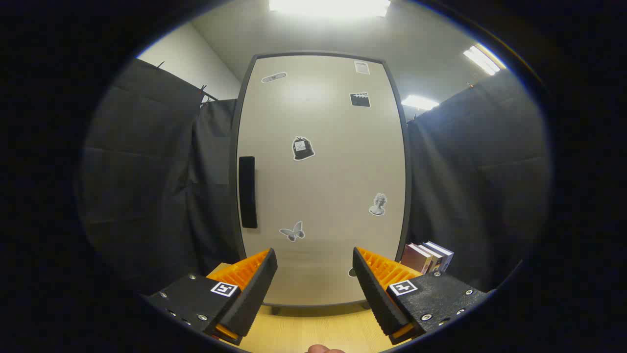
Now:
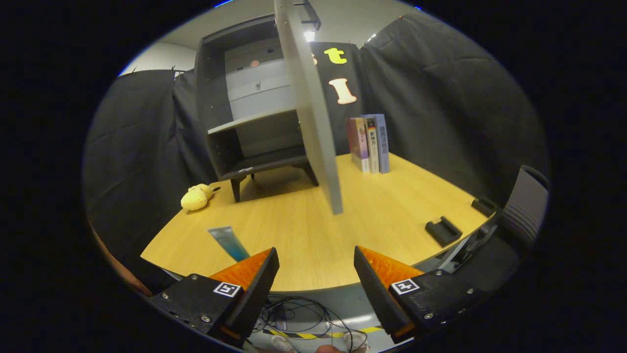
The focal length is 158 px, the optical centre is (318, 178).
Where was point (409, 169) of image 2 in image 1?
hidden
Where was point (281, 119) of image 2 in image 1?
hidden
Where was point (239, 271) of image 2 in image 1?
on the gripper
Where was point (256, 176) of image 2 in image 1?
hidden
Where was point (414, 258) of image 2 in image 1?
out of view
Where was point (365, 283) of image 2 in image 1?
on the gripper
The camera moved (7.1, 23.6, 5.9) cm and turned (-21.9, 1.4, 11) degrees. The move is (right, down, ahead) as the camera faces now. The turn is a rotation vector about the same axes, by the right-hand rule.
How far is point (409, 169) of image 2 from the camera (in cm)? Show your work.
Same point in image 1: hidden, so can't triangulate
Depth ≈ 55.6 cm
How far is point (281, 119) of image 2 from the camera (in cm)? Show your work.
Same point in image 1: hidden, so can't triangulate
Depth ≈ 72.0 cm
